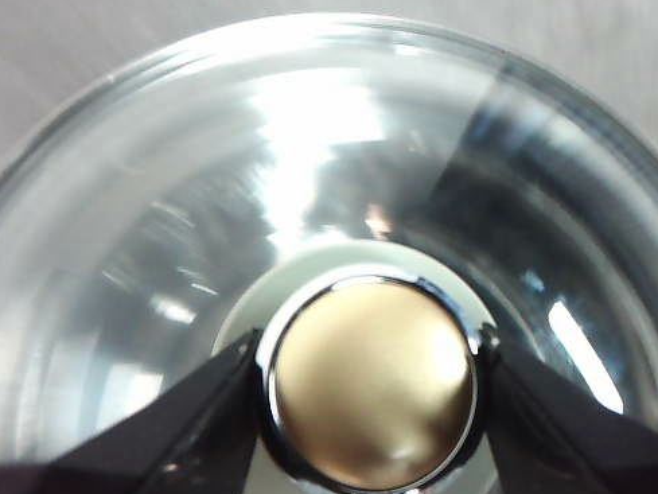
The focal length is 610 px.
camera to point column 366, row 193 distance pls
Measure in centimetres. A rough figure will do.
Its depth is about 21 centimetres.

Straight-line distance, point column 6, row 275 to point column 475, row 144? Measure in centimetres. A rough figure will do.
It's about 15 centimetres.

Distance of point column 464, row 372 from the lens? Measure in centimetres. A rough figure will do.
Estimated at 11 centimetres.

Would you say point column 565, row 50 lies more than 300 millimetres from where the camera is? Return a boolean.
true

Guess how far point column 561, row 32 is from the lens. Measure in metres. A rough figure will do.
0.43 metres, roughly.

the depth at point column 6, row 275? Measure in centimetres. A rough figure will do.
Looks like 18 centimetres.

